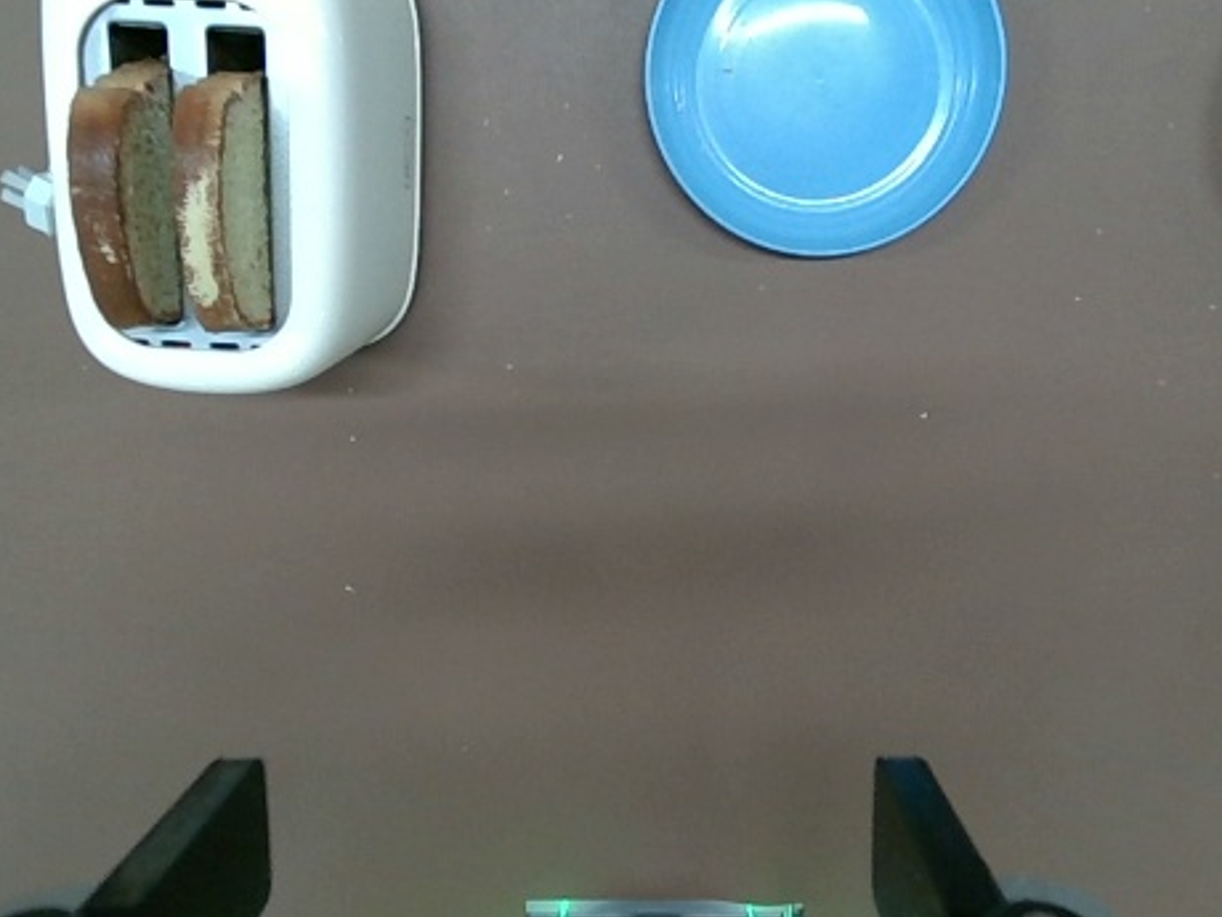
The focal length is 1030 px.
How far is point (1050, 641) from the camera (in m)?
0.674
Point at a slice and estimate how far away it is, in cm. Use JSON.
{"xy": [118, 118], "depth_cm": 39.3}
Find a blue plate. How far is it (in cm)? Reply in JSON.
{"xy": [827, 46], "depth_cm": 57.9}
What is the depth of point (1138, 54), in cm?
58.7
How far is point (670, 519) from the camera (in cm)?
65.4
